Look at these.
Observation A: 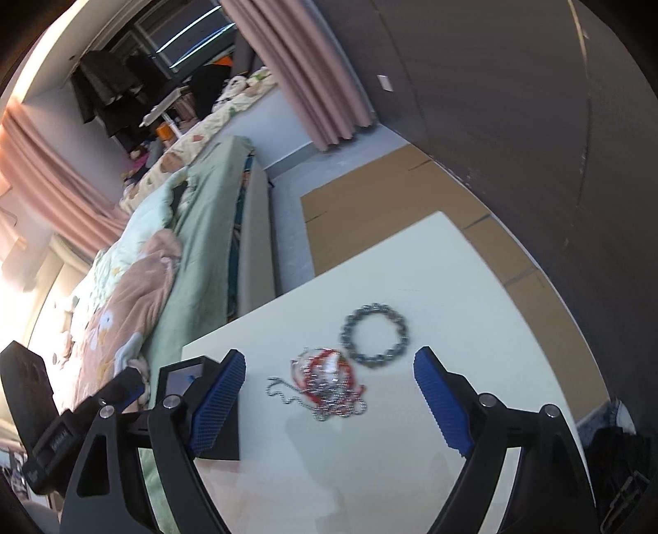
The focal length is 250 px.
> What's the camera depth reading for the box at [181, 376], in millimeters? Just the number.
288
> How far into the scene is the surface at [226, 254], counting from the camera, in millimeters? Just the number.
683
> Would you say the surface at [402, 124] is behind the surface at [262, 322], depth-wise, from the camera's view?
yes
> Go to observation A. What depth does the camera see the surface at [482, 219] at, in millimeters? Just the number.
747
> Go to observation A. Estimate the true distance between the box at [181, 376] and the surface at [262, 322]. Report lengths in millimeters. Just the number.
143
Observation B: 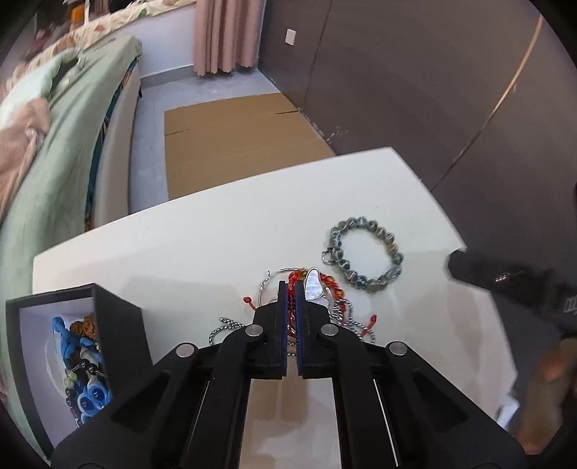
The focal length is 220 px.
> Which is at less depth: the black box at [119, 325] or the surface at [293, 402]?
black box at [119, 325]
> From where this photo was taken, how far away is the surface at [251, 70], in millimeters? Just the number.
1312
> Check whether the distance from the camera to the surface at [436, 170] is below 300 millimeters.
no
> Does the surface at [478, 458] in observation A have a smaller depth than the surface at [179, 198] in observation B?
yes
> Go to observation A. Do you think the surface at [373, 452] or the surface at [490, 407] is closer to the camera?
surface at [490, 407]
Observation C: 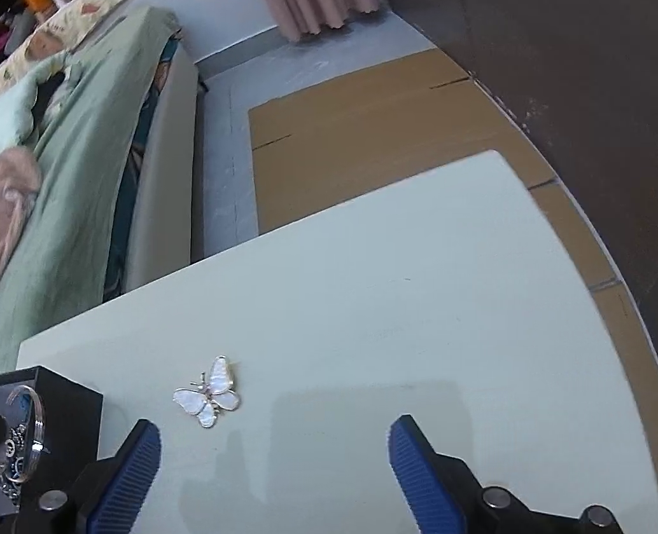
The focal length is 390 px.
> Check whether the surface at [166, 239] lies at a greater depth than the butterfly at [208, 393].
yes
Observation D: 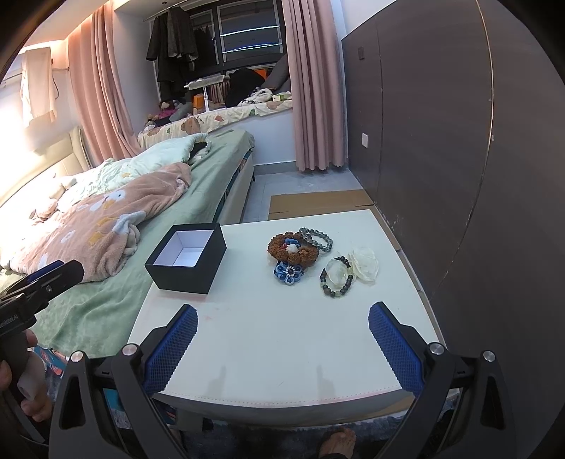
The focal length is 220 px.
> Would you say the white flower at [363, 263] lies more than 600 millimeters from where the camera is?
no
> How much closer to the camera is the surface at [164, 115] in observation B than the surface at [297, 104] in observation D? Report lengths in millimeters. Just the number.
496
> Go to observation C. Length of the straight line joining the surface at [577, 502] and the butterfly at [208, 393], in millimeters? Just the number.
204
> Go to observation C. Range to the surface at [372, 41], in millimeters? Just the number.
1292
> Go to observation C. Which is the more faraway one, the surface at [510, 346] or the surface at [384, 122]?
surface at [384, 122]
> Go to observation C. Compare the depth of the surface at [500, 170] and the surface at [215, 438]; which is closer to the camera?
surface at [215, 438]
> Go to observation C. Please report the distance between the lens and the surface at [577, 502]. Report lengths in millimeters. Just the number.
123
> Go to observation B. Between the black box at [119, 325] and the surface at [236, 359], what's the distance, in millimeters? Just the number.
79
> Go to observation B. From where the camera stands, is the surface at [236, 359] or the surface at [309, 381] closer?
surface at [236, 359]
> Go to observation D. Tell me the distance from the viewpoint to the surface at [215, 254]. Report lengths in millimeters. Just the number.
364
